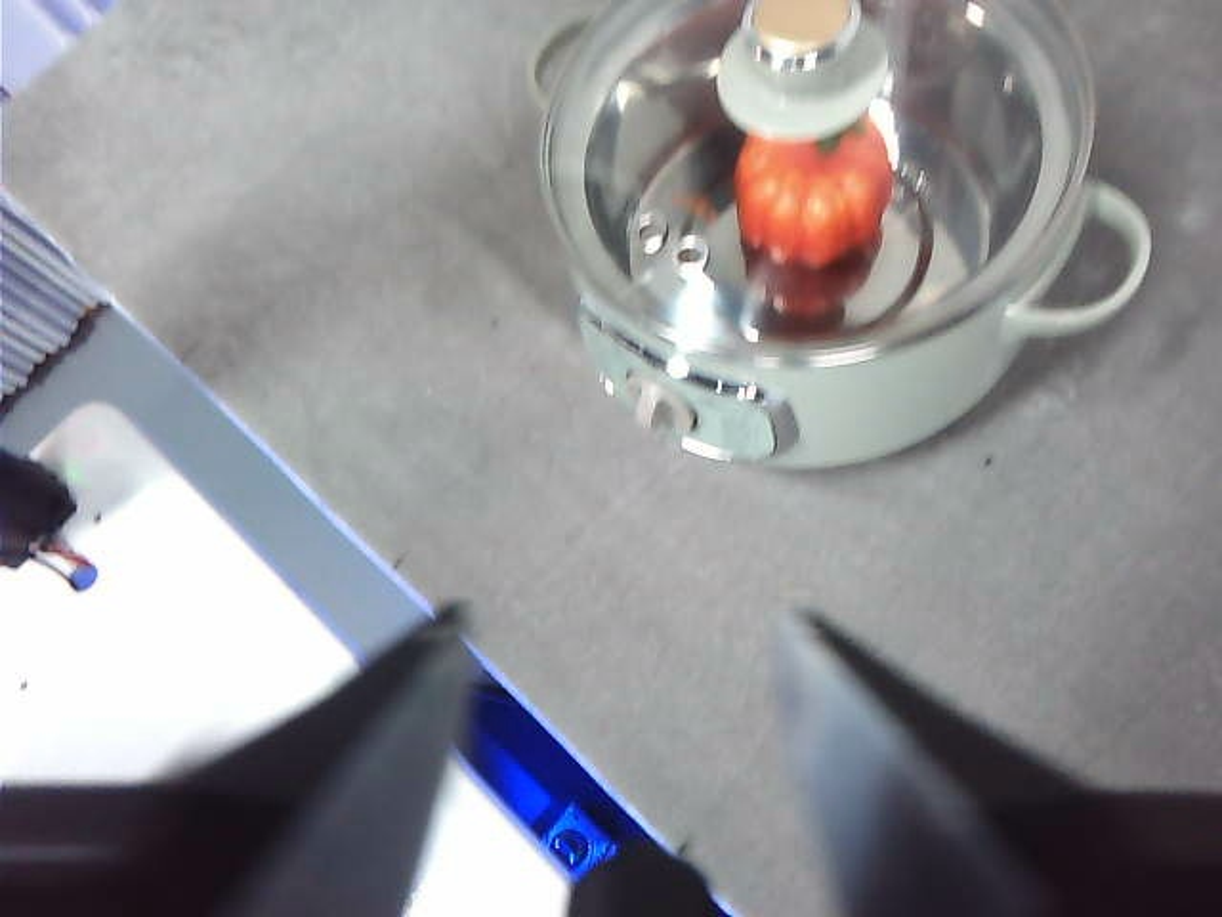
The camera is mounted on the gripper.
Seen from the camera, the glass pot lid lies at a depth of 42.1 cm.
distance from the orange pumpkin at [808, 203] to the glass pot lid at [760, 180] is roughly 2.7 cm
